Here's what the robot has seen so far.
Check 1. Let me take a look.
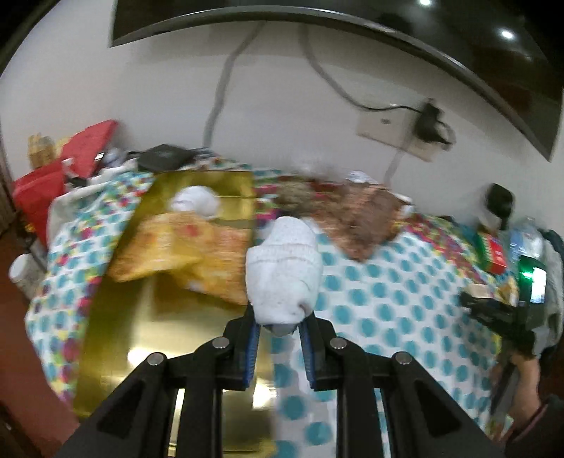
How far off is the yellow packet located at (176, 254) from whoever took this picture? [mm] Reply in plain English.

The yellow packet located at (176, 254) appears at a camera distance of 181 mm.

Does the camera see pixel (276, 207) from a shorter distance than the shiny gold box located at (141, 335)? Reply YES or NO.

NO

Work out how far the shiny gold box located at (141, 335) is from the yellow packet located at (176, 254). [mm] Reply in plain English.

The real-world distance between the shiny gold box located at (141, 335) and the yellow packet located at (176, 254) is approximately 94 mm.

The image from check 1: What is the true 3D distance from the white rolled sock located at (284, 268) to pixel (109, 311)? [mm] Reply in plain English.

The estimated distance from pixel (109, 311) to the white rolled sock located at (284, 268) is 184 mm.

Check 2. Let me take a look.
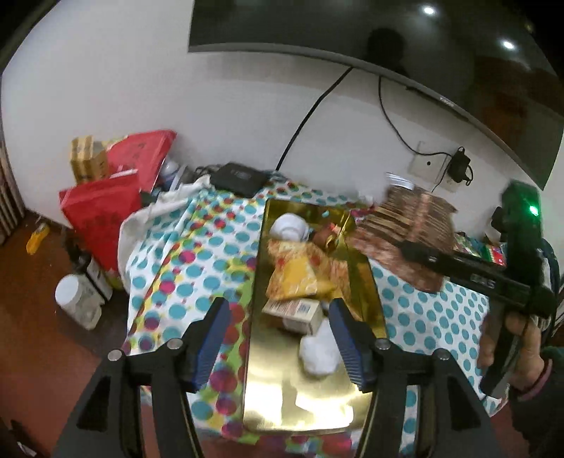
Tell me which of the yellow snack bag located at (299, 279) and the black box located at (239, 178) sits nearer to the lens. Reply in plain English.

For the yellow snack bag located at (299, 279) versus the black box located at (239, 178), closer to the camera is the yellow snack bag.

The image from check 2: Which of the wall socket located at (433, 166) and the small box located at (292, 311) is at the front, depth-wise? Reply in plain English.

Of the wall socket located at (433, 166) and the small box located at (292, 311), the lower depth value goes to the small box.

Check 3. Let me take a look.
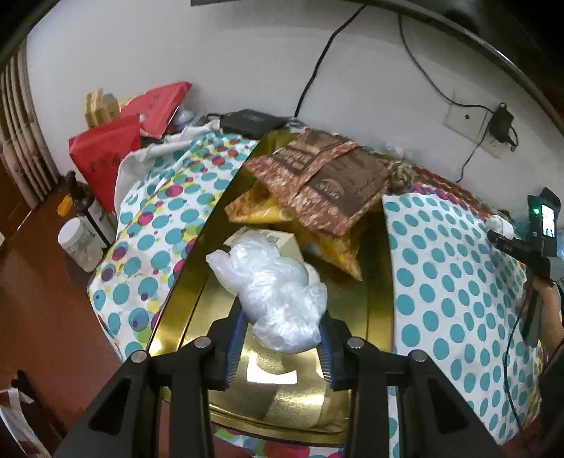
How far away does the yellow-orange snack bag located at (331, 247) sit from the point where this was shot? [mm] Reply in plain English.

In camera coordinates, the yellow-orange snack bag located at (331, 247) has a depth of 183 mm.

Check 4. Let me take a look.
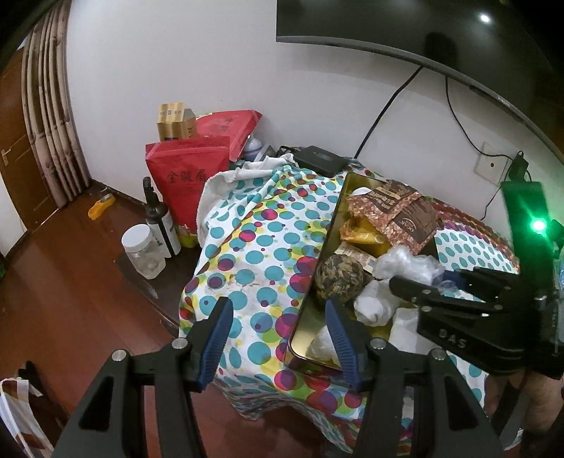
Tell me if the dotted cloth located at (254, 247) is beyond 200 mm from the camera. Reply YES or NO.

YES

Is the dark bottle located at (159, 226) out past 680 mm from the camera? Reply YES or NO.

NO

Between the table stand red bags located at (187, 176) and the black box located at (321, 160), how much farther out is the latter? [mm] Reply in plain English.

The distance from the camera to the black box located at (321, 160) exceeds that to the table stand red bags located at (187, 176) by 91 mm.

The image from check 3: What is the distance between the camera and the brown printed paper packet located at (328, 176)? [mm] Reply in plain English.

The z-distance from the camera to the brown printed paper packet located at (328, 176) is 166 mm.

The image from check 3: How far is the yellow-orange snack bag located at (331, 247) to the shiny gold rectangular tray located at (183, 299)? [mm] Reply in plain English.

The 3D distance between the yellow-orange snack bag located at (331, 247) and the shiny gold rectangular tray located at (183, 299) comes to 130 mm.

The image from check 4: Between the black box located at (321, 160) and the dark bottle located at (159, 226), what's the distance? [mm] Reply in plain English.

The 3D distance between the black box located at (321, 160) and the dark bottle located at (159, 226) comes to 384 mm.

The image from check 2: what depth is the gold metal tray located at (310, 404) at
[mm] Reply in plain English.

The range from the camera to the gold metal tray located at (310, 404) is 189 mm.

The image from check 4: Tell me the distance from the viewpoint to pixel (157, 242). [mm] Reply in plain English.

The range from the camera to pixel (157, 242) is 422 mm.

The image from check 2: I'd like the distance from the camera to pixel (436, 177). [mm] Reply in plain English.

The camera depth at pixel (436, 177) is 417 mm.

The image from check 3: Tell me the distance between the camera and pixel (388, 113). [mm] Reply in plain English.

The camera sees pixel (388, 113) at a depth of 335 mm.

